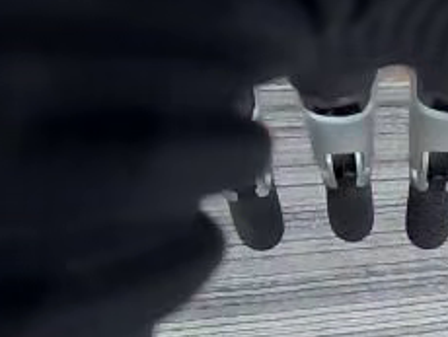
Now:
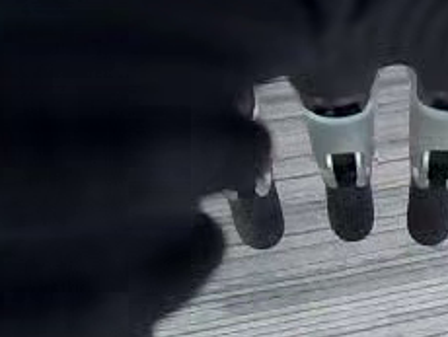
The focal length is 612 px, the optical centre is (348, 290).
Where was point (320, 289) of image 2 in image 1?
[250, 303]
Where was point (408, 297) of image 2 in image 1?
[337, 318]
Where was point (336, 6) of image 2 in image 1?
on the gripper
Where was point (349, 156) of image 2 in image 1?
on the gripper
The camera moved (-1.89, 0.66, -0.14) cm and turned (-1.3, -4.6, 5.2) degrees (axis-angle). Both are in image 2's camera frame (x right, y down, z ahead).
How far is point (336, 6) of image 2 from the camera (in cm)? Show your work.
In image 1: it moves with the camera, so can't triangulate
Depth ≈ 7.0 cm
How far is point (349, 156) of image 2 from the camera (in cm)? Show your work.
In image 1: it moves with the camera, so can't triangulate
Depth ≈ 17.1 cm
